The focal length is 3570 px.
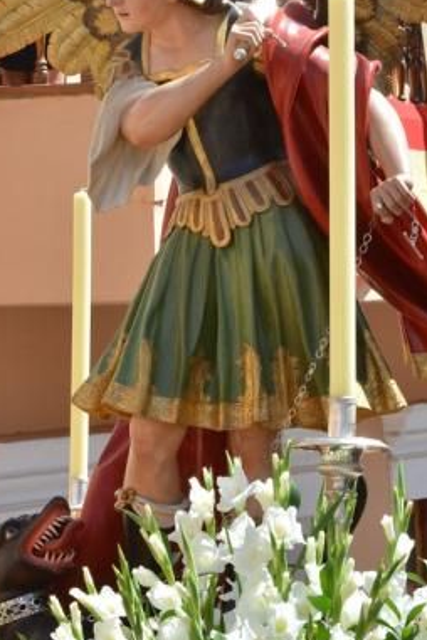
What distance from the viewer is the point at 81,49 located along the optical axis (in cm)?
790

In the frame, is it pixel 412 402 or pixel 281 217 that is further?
pixel 412 402

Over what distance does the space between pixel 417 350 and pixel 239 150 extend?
21.3 inches

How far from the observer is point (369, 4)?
751 cm

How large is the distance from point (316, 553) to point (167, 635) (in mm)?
283

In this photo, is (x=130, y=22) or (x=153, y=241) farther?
(x=153, y=241)

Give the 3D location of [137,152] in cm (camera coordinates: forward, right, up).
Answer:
(729, -16, 34)

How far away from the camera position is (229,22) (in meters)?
7.17

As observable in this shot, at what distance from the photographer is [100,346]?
14.5 metres

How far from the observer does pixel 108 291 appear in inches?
485

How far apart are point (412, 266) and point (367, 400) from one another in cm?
29

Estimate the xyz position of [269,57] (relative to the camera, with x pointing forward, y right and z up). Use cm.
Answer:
(698, 11, 51)

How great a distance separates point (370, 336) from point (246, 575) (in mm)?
2427

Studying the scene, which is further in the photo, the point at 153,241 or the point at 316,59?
the point at 153,241

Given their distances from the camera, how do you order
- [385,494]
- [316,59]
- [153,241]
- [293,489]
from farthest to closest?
[385,494] > [153,241] > [316,59] > [293,489]

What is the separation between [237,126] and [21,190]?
5.46 meters

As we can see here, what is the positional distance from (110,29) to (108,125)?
27.4 inches

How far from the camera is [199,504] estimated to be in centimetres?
490

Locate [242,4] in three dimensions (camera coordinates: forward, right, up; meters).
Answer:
(7.19, 0.06, 0.64)

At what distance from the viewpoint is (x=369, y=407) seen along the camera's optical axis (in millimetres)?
7011

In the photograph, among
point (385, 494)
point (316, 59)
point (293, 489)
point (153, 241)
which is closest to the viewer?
point (293, 489)

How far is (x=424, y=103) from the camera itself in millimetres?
14130

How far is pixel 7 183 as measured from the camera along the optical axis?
1263 centimetres
